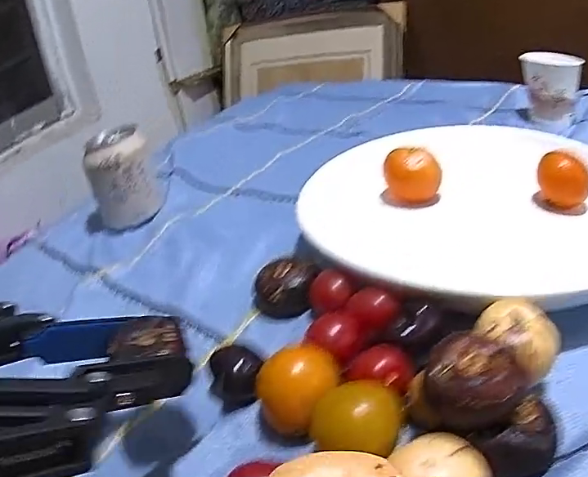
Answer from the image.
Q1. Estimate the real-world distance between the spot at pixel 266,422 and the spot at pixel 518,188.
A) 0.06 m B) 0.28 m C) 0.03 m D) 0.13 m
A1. B

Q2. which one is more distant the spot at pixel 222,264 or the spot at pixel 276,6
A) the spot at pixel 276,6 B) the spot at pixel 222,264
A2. A

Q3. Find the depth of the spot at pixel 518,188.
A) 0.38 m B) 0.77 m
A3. A

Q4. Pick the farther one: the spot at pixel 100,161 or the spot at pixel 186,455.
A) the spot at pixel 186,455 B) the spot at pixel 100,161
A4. B

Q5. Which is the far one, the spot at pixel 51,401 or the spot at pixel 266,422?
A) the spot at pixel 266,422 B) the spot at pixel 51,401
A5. A

